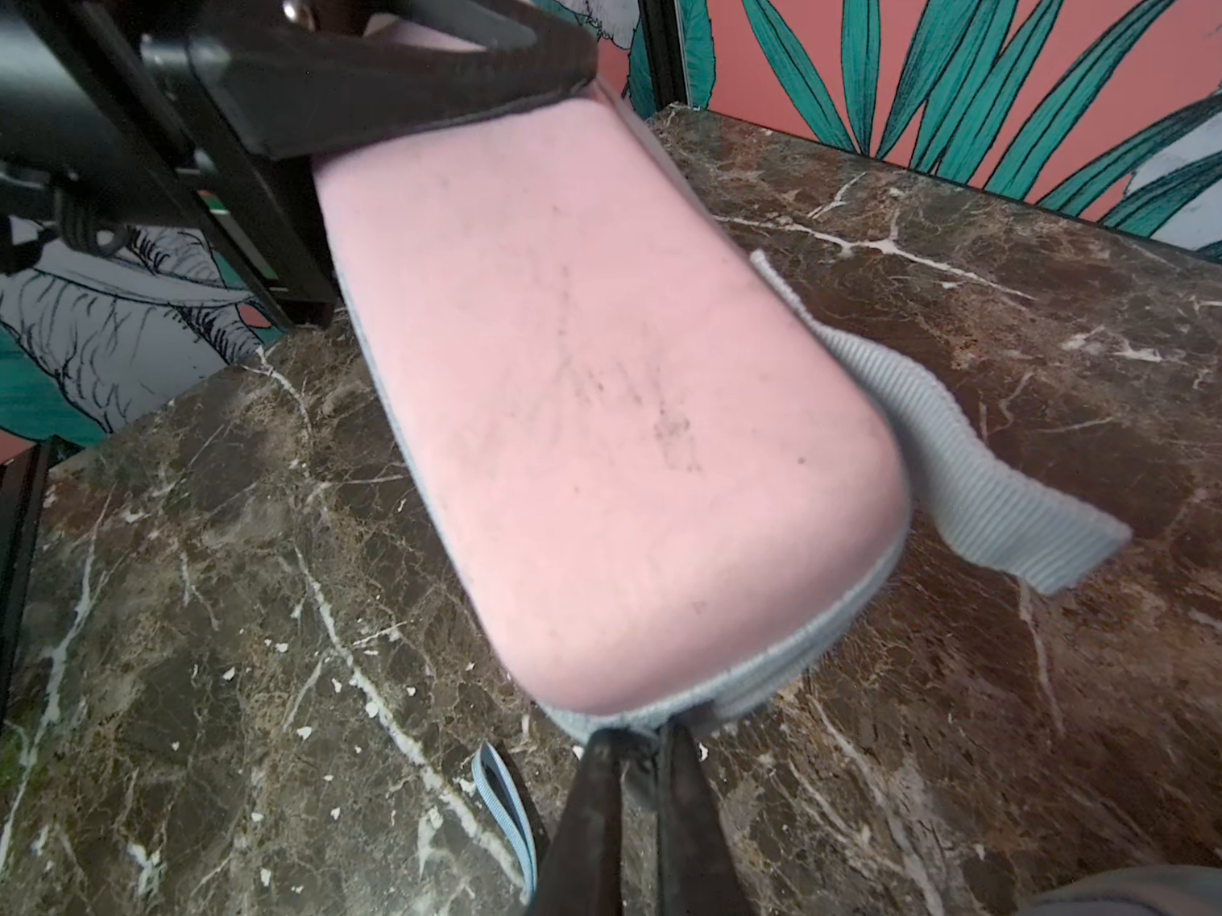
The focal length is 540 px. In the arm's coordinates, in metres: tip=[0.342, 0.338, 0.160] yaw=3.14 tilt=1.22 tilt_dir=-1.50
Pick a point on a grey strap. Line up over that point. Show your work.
Grey strap: at (1011, 524)
Where the gripper would land: (633, 755)
Gap right in the image ~ 0.065 m
Gap up in the image ~ 0.023 m
Image right, in the arm's axes = (cos(yaw), sin(yaw)) = (cos(3.14), sin(3.14)) = (-1.000, 0.002)
Image up, in the arm's axes = (-sin(yaw), cos(yaw)) = (-0.002, -1.000)
Move = gap right * image right + gap up * image up = 0.065 * (-1.000, 0.002) + 0.023 * (-0.002, -1.000) = (-0.065, -0.023) m
Goal = tip + move = (0.342, 0.338) + (-0.065, -0.023) = (0.277, 0.315) m
Distance to move = sqrt((-0.065)**2 + (-0.023)**2) = 0.069 m
Already lined up (within 0.02 m)? 0.069 >= 0.02, so no
